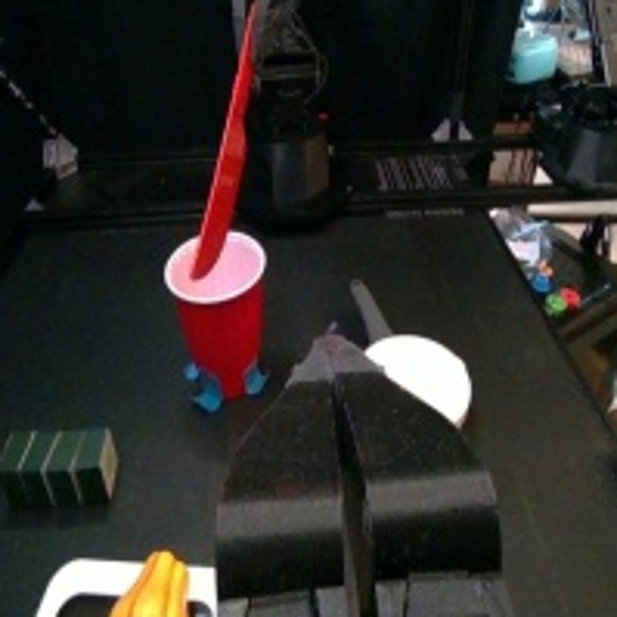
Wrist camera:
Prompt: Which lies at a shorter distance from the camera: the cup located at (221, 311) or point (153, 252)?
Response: That would be the cup located at (221, 311).

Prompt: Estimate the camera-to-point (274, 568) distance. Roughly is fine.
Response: It's roughly 71 millimeters from the lens.

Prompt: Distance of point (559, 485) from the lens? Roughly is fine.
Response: Looks like 414 millimeters.

